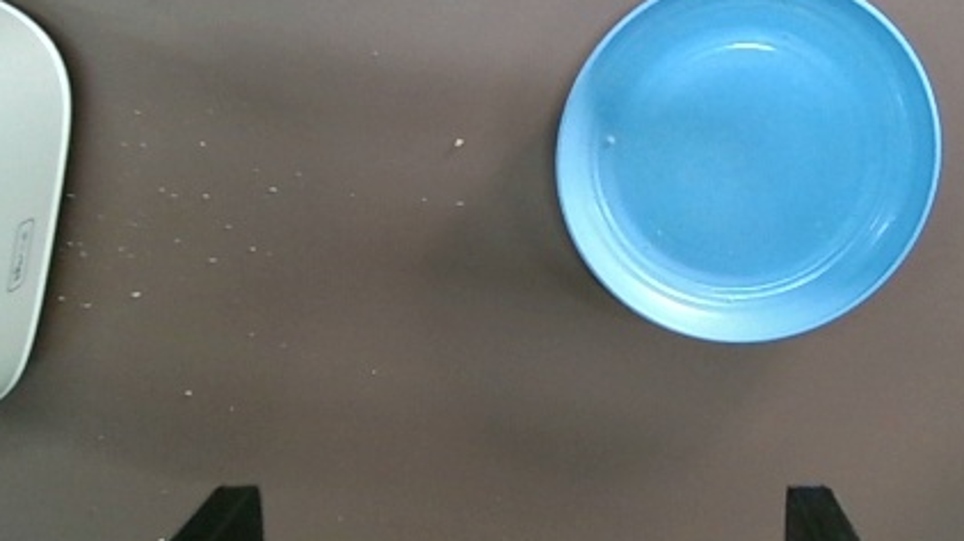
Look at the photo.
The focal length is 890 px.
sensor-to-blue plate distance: 47.1 cm
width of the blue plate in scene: 19.7 cm
